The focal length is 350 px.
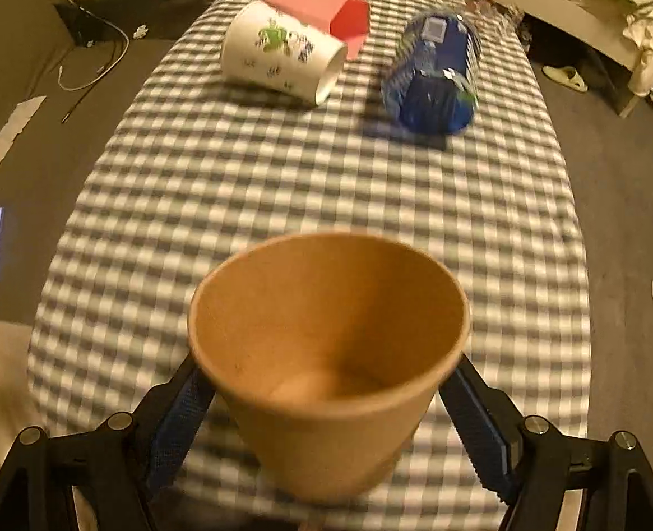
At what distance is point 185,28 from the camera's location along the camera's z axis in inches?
23.67

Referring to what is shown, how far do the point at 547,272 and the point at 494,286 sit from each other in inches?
1.90

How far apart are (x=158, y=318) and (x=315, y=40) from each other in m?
0.214

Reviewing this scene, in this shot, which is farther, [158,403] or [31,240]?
[31,240]

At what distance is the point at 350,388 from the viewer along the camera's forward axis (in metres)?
0.138

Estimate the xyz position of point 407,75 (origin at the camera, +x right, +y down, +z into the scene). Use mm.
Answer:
(55, -128, 204)

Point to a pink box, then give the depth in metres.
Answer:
[335,16], 0.225 metres

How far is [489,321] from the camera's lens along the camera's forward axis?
0.195m

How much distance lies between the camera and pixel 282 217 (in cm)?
21.7

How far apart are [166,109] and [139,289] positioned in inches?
6.21

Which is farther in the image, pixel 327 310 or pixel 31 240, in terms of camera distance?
pixel 31 240

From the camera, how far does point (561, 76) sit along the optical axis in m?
1.067

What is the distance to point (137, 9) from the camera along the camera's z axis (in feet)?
1.845

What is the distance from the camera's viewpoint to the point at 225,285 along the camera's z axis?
113mm

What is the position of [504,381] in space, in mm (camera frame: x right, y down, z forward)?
(107, 71, 181)

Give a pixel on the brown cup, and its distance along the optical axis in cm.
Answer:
[329,361], 14.3 cm

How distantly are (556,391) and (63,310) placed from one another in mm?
333

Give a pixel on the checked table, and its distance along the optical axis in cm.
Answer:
(318,176), 22.9 cm

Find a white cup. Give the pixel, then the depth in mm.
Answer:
(282, 52), 210 mm

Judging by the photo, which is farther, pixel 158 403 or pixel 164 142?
pixel 164 142

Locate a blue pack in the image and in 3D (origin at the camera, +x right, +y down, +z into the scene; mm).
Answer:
(433, 72), at (70, -125, 193)

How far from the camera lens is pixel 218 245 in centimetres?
20.8
